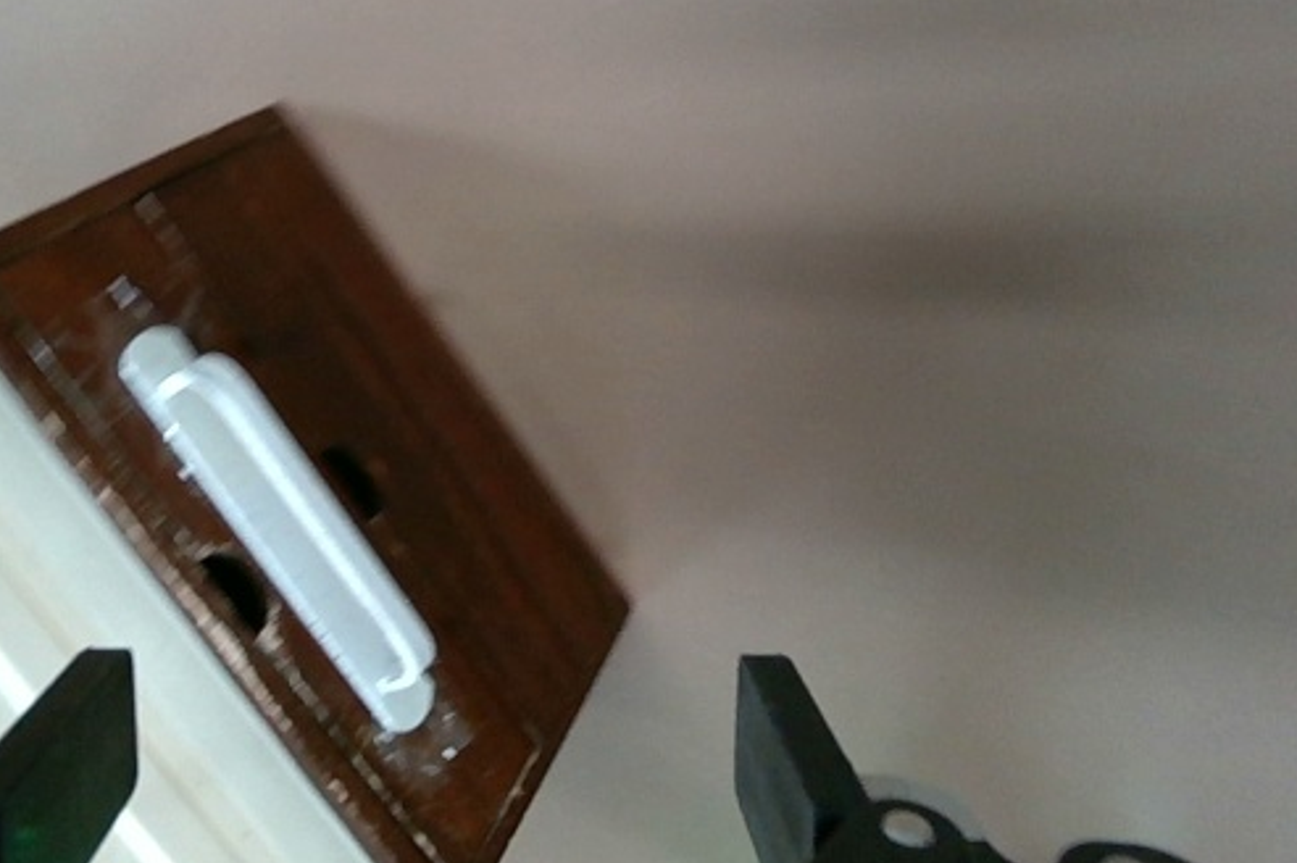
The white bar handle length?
0.210 metres
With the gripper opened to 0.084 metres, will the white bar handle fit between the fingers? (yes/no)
yes
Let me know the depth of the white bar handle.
0.432 metres
